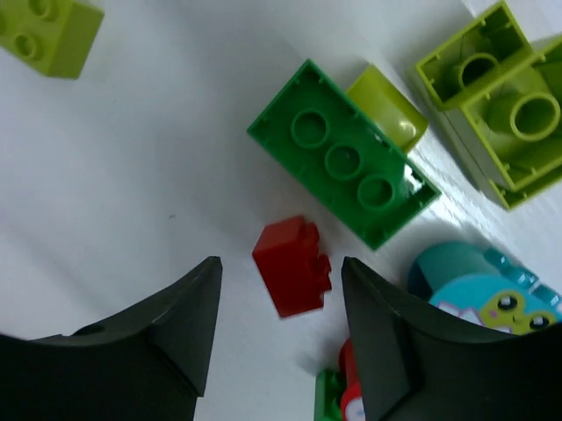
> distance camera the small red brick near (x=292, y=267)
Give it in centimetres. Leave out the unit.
13.2
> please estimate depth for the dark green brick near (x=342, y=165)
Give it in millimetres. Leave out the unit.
121
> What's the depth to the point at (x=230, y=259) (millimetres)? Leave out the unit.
169
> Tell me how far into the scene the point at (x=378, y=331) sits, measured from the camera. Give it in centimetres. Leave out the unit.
9.3
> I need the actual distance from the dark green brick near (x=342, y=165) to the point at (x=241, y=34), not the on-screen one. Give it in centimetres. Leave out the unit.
6.8
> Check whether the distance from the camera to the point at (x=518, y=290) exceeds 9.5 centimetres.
Yes.
